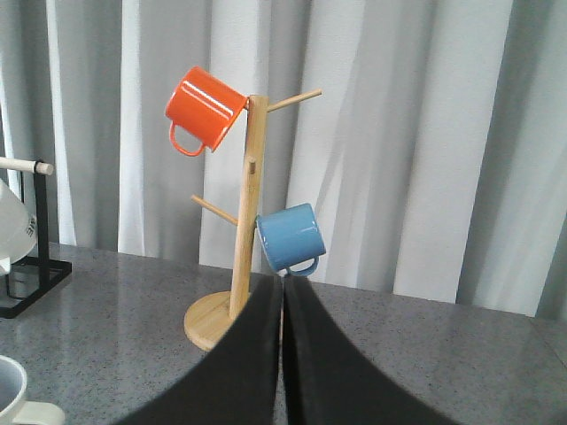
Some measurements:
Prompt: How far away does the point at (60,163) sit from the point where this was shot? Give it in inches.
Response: roughly 27.3 inches

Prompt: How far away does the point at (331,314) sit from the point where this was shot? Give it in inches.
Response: roughly 24.0 inches

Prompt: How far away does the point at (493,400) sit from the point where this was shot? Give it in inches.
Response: roughly 18.8 inches

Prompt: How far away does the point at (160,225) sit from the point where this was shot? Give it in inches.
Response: roughly 28.8 inches

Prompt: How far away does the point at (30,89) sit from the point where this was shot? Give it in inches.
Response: roughly 27.4 inches

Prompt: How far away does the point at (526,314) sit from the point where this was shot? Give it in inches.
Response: roughly 26.4 inches

